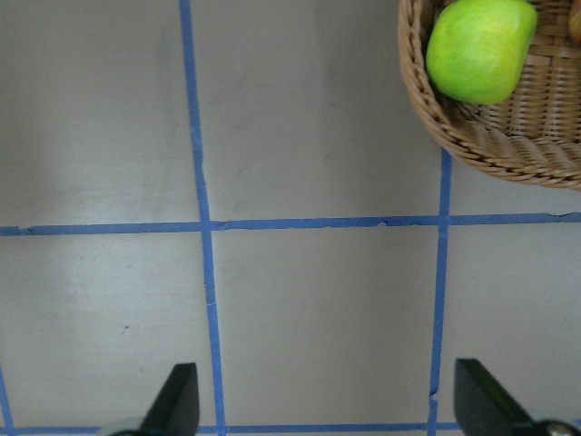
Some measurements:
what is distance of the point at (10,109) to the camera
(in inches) 15.5 in
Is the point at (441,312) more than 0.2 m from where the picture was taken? yes
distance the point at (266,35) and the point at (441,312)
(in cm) 32.0 cm
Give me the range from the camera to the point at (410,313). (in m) 0.437 m
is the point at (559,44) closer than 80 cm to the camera yes
